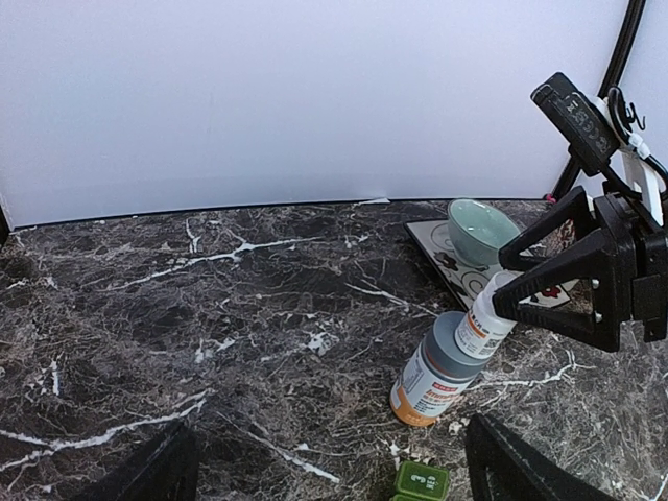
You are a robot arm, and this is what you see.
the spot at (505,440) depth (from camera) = 7.2 cm
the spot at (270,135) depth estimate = 48.6 cm
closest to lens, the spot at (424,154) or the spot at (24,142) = The spot at (24,142)
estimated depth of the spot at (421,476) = 23.4 cm
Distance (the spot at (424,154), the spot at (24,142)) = 63.1 cm
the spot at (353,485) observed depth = 24.4 cm
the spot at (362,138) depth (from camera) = 53.7 cm
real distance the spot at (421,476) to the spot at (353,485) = 5.4 cm
